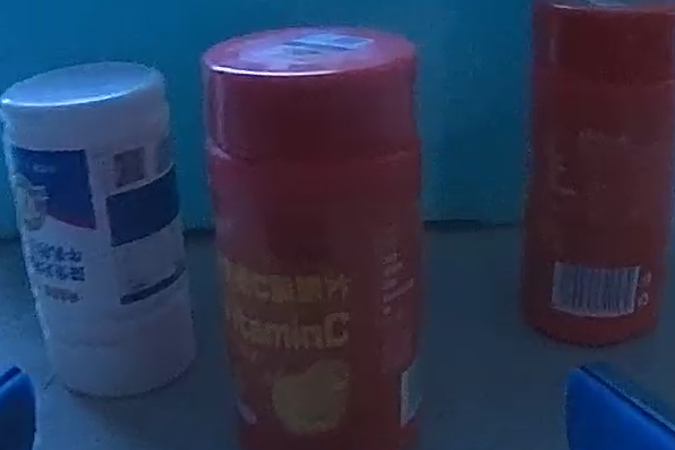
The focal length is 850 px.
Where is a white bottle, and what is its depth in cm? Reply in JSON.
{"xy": [105, 230], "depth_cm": 22.2}
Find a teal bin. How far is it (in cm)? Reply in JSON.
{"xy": [232, 0], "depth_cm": 29.8}
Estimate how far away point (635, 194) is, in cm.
23.0
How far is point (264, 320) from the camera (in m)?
0.188
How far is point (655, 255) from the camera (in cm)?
24.0
